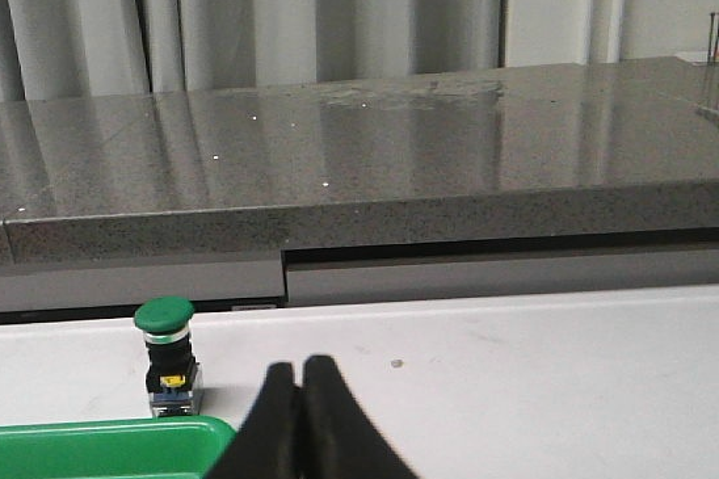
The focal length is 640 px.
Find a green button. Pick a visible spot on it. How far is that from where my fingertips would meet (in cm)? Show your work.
Where the fingertips would meet: at (311, 408), depth ~ 11.7 cm
Green button: at (160, 315), depth ~ 41.0 cm
Forward = object depth - fingertip depth = 41.0 - 11.7 = 29.3 cm
Right of the fingertips ~ -8.8 cm
Down from the fingertips ~ 2.1 cm
Straight-line distance = sqrt(forward**2 + right**2 + down**2) = sqrt(29.3**2 + (-8.8)**2 + 2.1**2) = 30.7 cm
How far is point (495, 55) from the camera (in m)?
1.08
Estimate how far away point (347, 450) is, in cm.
8.2
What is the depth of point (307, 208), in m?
0.52
